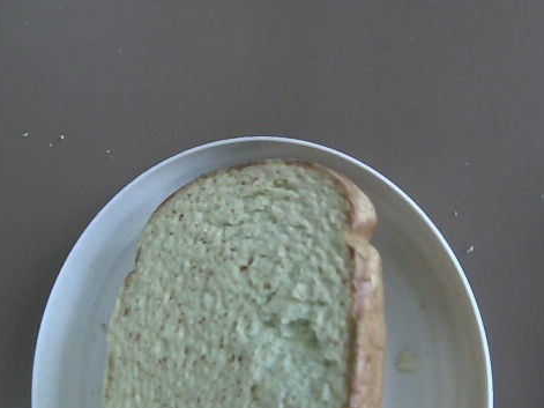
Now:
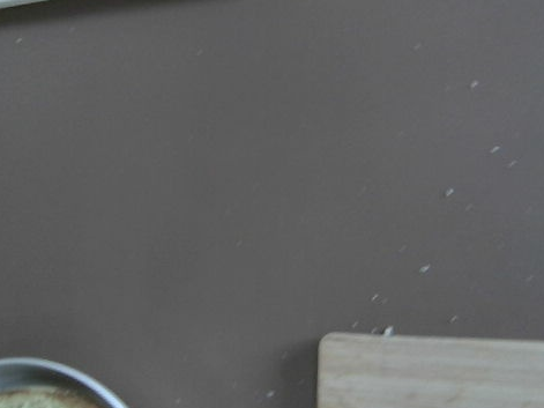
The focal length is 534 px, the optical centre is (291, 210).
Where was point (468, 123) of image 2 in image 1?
out of view
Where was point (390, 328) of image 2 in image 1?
out of view
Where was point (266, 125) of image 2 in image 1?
out of view
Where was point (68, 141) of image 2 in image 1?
out of view
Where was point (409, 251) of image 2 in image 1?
out of view
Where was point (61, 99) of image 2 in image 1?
out of view
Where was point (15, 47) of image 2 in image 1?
out of view
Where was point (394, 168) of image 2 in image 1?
out of view
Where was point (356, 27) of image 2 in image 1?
out of view
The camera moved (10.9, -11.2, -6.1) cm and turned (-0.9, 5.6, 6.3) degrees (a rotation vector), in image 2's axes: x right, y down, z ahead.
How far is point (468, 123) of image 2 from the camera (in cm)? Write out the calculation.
In image 1: out of view, so can't triangulate
Estimated depth ≈ 28.2 cm
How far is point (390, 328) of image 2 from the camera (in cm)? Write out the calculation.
In image 1: out of view, so can't triangulate
Estimated depth ≈ 27.2 cm
